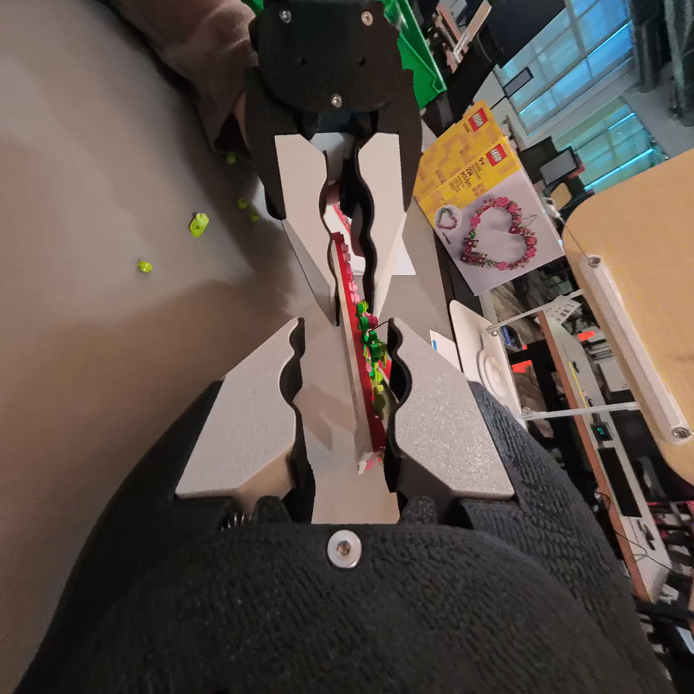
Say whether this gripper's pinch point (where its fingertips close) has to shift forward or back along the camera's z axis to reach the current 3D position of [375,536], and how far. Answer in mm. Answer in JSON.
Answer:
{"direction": "back", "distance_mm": 101}

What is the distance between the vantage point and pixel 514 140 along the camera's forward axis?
491.3 cm

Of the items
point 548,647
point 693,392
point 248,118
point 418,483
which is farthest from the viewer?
point 693,392

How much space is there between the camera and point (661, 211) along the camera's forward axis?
30.9 centimetres

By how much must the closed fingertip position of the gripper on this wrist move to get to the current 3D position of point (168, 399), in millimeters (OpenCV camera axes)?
(-94, 41, 0)

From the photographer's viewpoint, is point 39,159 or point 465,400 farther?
point 39,159

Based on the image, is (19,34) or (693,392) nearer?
(19,34)

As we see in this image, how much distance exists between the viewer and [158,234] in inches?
7.05

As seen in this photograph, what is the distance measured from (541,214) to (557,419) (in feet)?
4.627

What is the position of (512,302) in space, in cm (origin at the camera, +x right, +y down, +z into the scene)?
(210.0, -56.1, 368.9)

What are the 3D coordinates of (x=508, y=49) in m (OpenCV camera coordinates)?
(2.549, -4.700, 4.598)

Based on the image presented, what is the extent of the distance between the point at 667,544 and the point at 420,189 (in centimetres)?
352.4

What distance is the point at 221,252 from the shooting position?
20.5cm

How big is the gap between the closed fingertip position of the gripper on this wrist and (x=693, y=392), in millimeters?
384

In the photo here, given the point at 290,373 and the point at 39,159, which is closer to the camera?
the point at 290,373

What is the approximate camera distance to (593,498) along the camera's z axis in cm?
122.9

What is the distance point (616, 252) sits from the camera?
0.325 m

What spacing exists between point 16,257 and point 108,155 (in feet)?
0.283

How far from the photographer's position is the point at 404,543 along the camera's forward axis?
51 millimetres

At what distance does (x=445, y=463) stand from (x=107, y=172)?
23.3cm

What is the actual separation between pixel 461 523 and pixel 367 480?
0.174 metres

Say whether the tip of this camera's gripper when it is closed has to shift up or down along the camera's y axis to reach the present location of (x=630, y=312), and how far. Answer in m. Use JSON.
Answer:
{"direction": "up", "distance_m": 0.024}

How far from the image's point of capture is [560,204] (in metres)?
4.055

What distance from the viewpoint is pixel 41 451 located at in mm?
117

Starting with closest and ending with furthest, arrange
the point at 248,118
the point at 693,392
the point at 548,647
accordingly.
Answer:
the point at 548,647, the point at 248,118, the point at 693,392

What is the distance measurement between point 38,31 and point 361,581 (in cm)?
31.6

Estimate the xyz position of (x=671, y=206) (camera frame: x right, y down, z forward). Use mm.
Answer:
(341, -148, 305)
